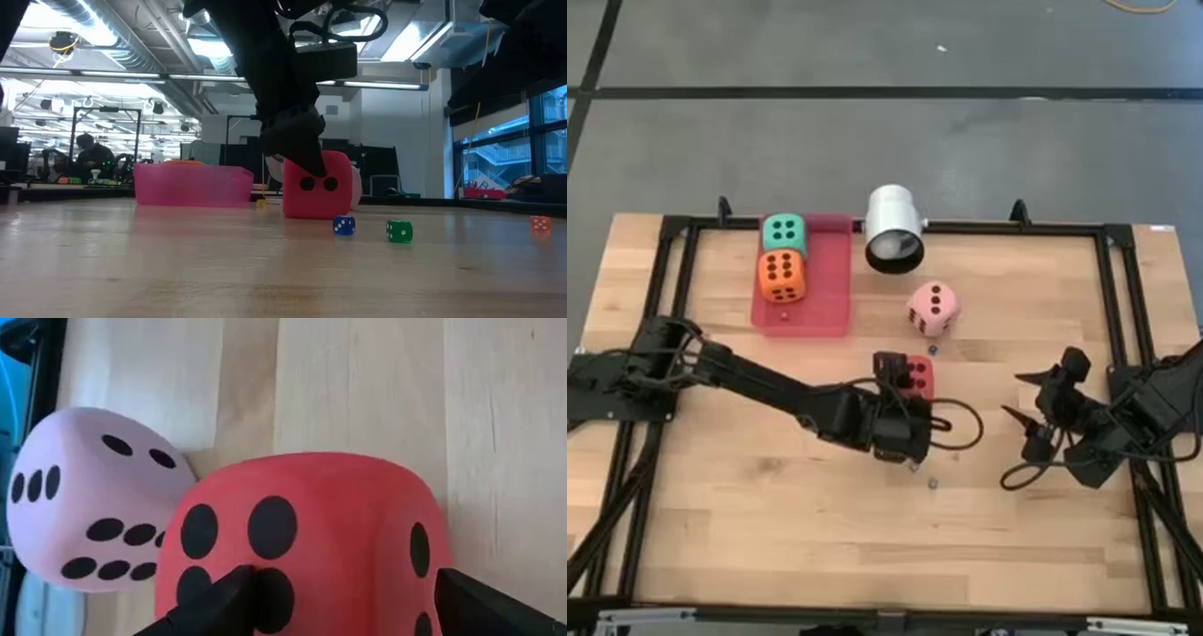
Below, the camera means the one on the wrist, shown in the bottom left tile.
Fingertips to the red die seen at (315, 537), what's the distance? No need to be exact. 0.02 meters, roughly.
